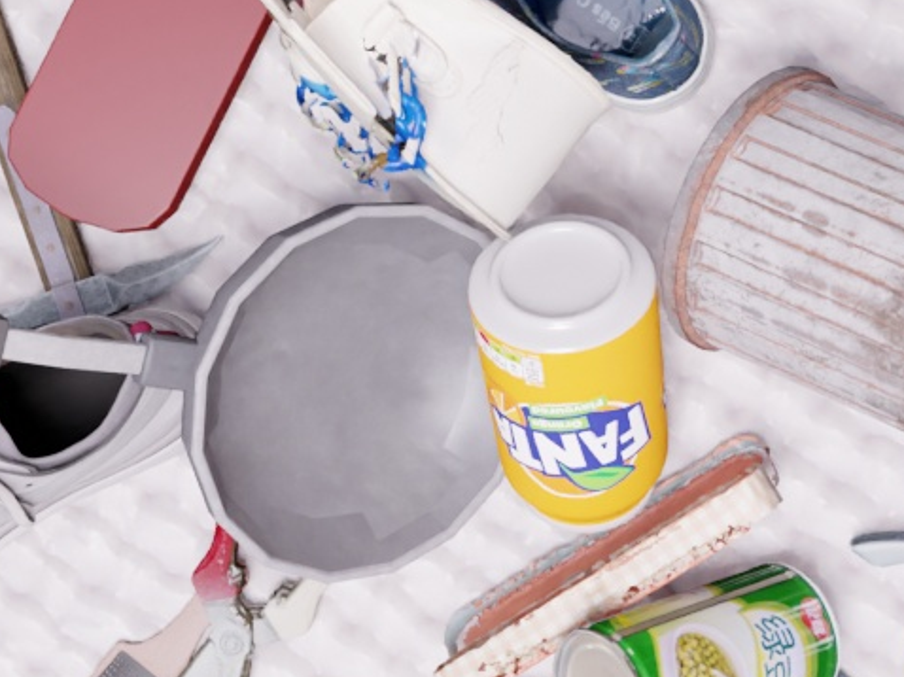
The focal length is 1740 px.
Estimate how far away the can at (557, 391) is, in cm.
76.8
